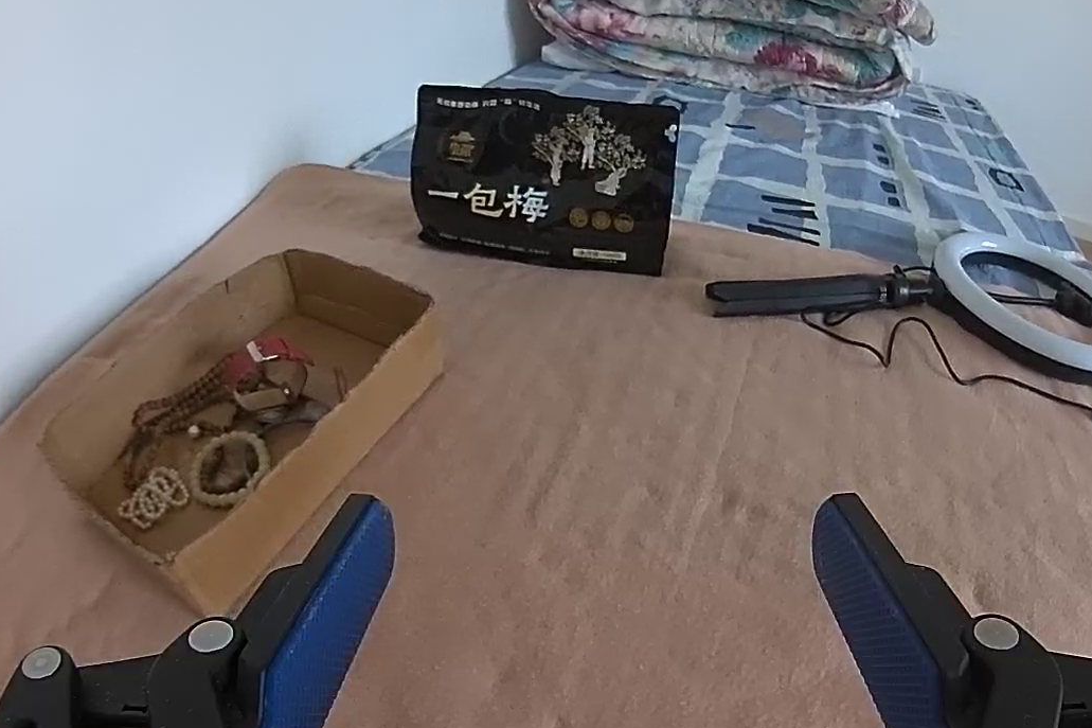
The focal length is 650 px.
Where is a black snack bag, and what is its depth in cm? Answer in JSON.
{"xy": [524, 175], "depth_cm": 55.0}
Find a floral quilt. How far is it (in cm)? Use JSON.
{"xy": [802, 12], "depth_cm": 100.8}
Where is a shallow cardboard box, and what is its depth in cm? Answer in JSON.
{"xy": [360, 323], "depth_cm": 47.7}
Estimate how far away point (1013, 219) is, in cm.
78.0
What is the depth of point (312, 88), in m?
0.711
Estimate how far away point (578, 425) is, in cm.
42.7
